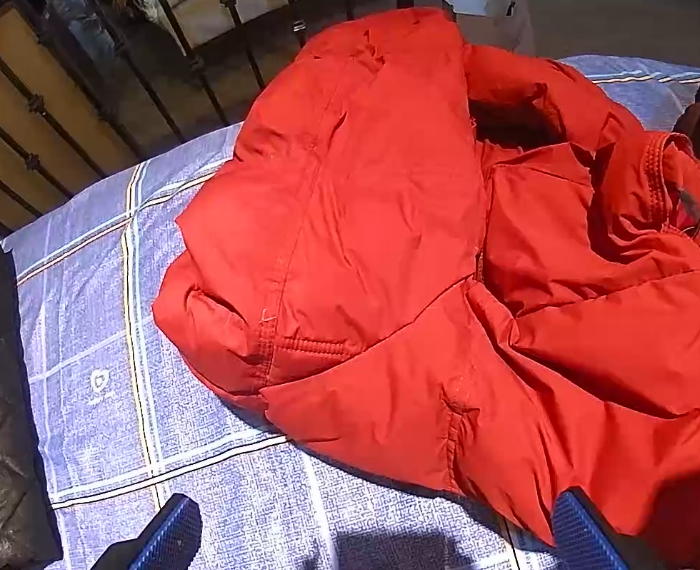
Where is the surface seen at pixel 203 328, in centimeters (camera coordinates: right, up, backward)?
(-9.5, -2.6, -27.3)

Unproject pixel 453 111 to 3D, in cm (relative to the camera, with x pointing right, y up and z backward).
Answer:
(8.1, 14.5, -33.8)

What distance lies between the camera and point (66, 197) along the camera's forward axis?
0.980m

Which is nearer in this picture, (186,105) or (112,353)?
(112,353)

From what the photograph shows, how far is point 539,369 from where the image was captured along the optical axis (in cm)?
24.7

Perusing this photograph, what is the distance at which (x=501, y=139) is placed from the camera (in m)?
0.433

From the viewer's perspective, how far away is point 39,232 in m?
0.565

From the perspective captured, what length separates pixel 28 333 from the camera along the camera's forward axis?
0.499 m

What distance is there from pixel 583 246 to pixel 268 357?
8.61 inches

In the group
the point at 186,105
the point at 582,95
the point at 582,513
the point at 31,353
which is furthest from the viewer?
the point at 186,105

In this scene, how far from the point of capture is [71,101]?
0.768 metres

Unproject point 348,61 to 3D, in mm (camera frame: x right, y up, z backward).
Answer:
(-5, 211, -376)

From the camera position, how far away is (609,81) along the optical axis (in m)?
0.520

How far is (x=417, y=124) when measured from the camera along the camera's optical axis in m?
0.327

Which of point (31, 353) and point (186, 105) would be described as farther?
point (186, 105)

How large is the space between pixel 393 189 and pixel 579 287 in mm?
144

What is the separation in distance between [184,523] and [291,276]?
186mm

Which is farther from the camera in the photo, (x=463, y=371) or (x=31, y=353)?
(x=31, y=353)

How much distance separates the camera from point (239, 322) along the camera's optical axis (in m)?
0.267

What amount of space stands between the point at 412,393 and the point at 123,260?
425mm

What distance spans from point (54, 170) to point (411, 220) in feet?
3.329

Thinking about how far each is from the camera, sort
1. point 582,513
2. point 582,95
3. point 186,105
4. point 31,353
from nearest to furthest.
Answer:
point 582,513
point 582,95
point 31,353
point 186,105

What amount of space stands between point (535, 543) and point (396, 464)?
0.171 m
